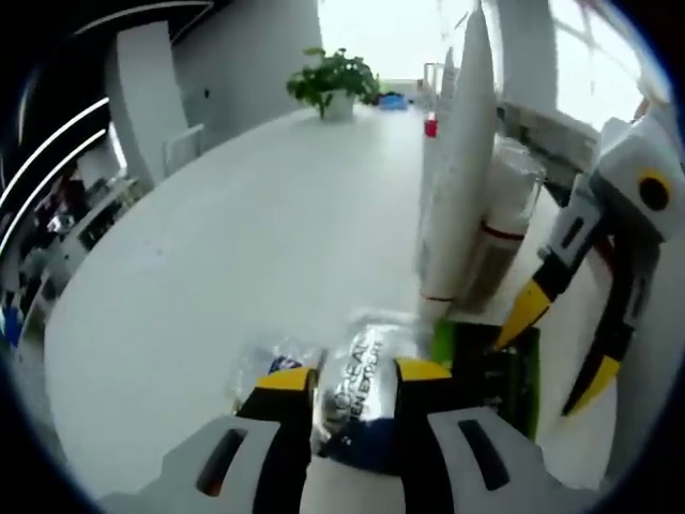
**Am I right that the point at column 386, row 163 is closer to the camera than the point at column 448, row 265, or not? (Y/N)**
N

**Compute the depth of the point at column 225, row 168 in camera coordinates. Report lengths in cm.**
53.5 cm

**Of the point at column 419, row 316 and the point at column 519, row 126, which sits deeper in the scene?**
the point at column 519, row 126

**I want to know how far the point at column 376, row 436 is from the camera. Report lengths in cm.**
10.5 cm

